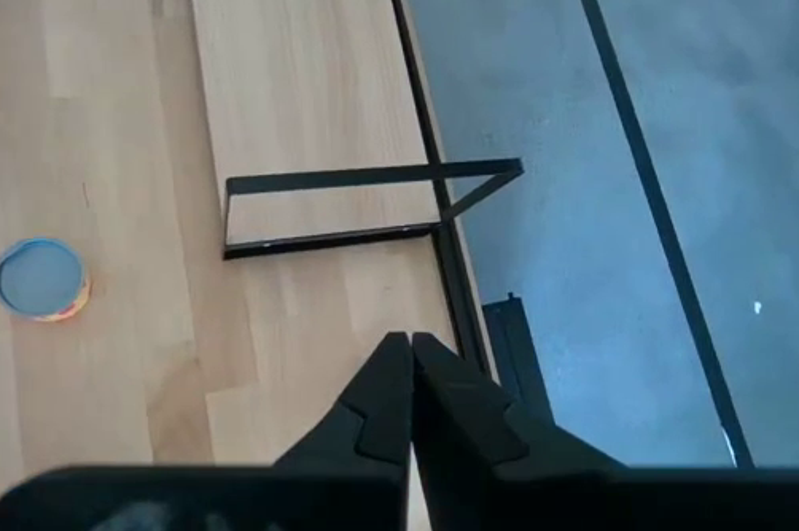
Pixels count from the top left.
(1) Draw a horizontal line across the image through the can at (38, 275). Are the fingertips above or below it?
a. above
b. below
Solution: b. below
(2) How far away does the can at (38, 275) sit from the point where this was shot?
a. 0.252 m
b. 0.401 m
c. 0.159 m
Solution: b. 0.401 m
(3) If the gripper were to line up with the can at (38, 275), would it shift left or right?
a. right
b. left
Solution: b. left
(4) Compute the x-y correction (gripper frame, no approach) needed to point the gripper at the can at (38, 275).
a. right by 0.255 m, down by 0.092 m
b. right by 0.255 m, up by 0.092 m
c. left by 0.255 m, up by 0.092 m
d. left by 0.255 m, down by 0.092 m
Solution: d. left by 0.255 m, down by 0.092 m
